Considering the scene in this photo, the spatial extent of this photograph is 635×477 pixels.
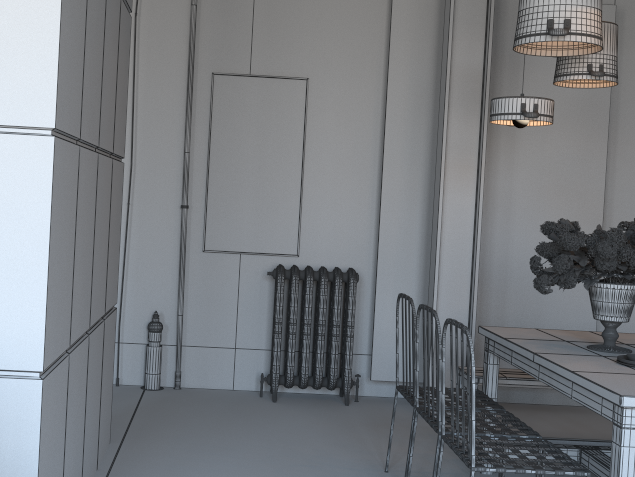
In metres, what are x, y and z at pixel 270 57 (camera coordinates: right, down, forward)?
(-0.35, -1.35, 6.57)

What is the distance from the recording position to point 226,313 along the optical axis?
661cm

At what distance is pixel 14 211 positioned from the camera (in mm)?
2907

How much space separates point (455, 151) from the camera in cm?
610

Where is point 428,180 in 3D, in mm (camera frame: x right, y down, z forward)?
(808, -425, 6554)

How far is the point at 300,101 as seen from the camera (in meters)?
6.60

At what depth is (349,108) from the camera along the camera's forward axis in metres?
6.64

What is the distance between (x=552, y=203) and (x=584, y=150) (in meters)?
0.46

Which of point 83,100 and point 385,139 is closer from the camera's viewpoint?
point 83,100

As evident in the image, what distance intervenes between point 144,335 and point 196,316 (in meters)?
0.41

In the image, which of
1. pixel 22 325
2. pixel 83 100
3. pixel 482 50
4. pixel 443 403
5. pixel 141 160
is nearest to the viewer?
pixel 22 325

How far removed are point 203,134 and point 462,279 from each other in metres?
2.15

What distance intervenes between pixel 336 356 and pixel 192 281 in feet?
3.95

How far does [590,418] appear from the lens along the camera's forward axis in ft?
21.4

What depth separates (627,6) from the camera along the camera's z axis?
6831 millimetres

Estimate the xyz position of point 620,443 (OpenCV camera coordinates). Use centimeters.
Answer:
(109, 74, 329)

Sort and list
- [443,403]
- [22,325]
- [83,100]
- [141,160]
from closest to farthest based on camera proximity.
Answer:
[22,325]
[83,100]
[443,403]
[141,160]

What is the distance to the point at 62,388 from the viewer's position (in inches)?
131

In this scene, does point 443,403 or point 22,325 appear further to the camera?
point 443,403

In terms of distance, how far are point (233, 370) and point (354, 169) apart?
176 cm

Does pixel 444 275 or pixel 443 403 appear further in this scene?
pixel 444 275

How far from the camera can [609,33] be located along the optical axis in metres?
4.60

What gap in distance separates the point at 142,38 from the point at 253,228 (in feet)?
5.35
